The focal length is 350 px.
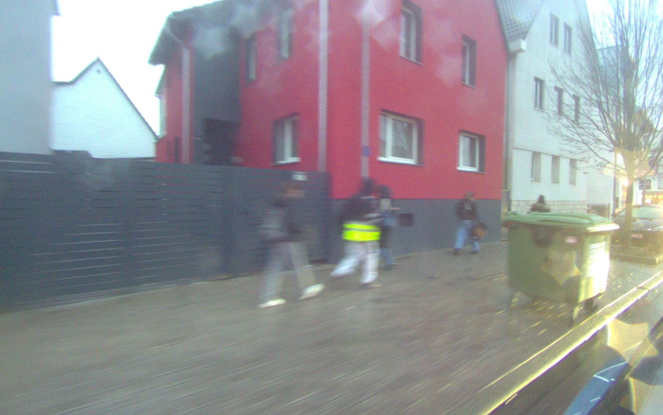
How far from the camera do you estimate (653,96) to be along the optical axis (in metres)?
9.10

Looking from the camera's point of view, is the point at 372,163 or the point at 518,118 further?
the point at 518,118

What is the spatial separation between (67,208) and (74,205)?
9 cm

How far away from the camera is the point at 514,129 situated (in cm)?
1324

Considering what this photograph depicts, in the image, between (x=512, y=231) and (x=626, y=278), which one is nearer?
(x=512, y=231)

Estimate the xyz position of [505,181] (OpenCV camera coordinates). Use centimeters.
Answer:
(671, -95, 1355)

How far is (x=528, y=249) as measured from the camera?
480cm

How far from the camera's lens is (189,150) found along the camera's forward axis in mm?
11049

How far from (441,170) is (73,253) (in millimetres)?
8608

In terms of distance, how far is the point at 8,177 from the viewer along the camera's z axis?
13.4 feet

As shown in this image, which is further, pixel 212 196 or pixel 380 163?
pixel 380 163

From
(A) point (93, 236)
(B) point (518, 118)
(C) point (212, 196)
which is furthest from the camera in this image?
(B) point (518, 118)

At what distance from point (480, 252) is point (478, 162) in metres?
3.69

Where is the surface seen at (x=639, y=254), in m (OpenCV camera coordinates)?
(8.14, 1.20, 9.40)

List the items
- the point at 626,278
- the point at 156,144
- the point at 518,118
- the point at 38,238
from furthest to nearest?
the point at 156,144 → the point at 518,118 → the point at 626,278 → the point at 38,238

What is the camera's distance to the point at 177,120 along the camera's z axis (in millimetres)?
12351

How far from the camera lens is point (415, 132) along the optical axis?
31.1 feet

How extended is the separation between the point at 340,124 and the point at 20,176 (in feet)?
17.2

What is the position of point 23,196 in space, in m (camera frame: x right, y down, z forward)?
(-3.77, -0.13, 4.20)

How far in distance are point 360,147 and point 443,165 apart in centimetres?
343

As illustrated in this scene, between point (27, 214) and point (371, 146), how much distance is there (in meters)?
6.13

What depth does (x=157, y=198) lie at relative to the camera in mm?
5215

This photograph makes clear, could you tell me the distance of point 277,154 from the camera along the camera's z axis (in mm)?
9818
